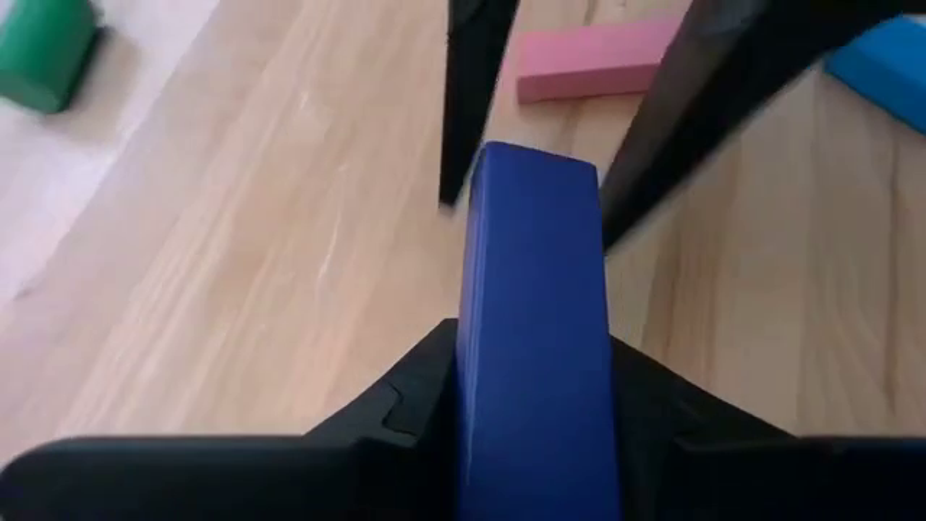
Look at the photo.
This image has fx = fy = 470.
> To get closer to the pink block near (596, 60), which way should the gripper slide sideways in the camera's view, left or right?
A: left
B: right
B: right
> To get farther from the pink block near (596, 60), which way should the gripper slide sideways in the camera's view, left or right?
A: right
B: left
B: left
